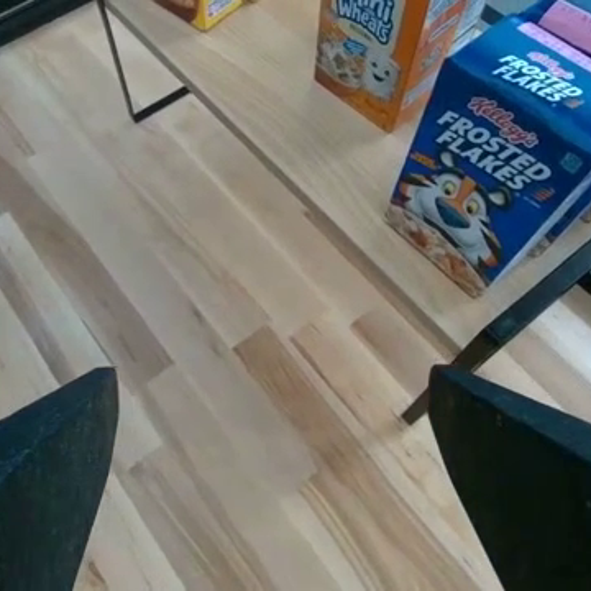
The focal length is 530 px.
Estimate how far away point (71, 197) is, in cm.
52.7
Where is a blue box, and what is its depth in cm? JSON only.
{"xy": [534, 117], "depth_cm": 20.2}
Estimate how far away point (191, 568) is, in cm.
38.0
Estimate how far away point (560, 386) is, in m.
0.423
